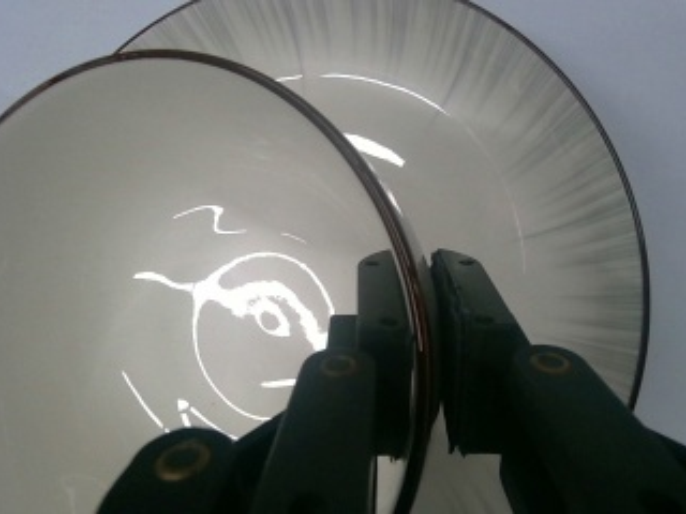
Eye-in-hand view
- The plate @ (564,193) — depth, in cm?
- 13.0 cm
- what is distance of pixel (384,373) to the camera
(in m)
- 0.073 m
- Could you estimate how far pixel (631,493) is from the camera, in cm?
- 4.4 cm
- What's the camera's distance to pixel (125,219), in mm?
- 137 mm
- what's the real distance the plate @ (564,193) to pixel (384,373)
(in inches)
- 3.5 in
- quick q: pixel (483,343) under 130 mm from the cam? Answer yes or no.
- yes
